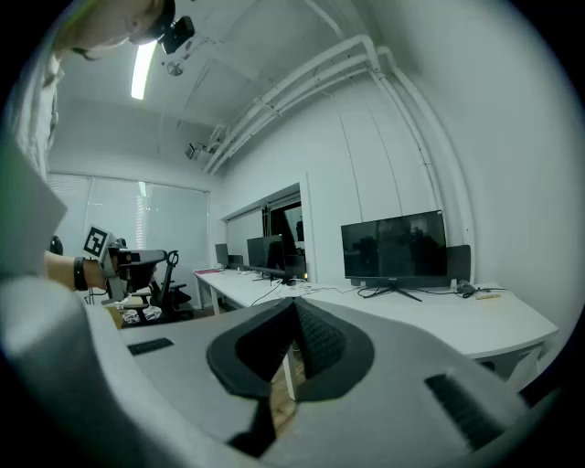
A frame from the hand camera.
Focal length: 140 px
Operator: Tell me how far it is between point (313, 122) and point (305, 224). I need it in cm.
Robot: ~120 cm
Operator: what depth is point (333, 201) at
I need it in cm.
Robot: ~120 cm
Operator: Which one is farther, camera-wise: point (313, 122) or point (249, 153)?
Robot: Point (249, 153)
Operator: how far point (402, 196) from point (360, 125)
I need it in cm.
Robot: ~75 cm
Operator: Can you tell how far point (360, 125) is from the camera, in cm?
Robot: ~101 cm
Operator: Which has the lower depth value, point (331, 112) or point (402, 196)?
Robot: Point (402, 196)
